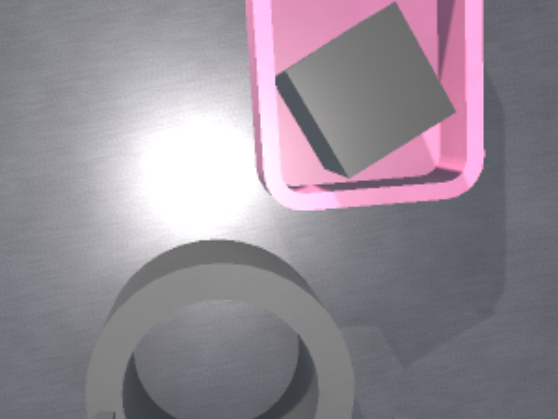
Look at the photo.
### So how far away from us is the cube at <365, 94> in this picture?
23.5 cm

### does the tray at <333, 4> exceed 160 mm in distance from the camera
yes

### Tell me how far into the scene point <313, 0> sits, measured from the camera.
27.2 cm

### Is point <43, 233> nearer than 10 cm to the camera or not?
no

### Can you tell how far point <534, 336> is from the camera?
31.0 cm

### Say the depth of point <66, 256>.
27.6 cm

